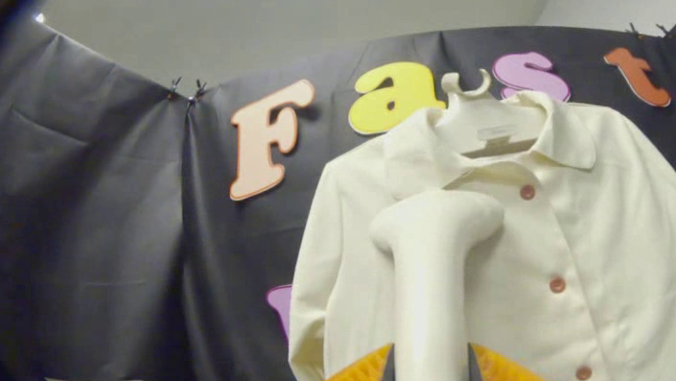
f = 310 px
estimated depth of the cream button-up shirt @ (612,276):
7.4 inches
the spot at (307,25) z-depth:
74.1 inches
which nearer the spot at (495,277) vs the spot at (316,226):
the spot at (495,277)
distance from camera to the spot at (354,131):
29.1 inches
